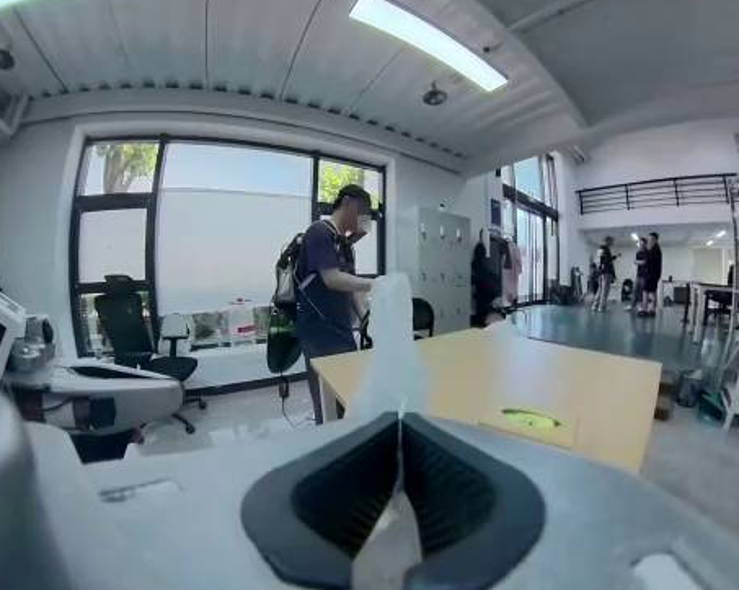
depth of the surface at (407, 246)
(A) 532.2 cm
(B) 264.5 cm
(B) 264.5 cm

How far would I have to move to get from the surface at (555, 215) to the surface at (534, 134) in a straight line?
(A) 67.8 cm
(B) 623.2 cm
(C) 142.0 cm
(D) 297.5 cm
(D) 297.5 cm

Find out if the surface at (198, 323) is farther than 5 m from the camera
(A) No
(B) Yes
(A) No

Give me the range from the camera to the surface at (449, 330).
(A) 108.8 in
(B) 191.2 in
(A) 108.8 in

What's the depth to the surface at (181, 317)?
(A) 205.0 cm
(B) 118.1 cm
(A) 205.0 cm

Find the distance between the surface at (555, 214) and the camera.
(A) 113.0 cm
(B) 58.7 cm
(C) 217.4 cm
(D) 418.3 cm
(D) 418.3 cm

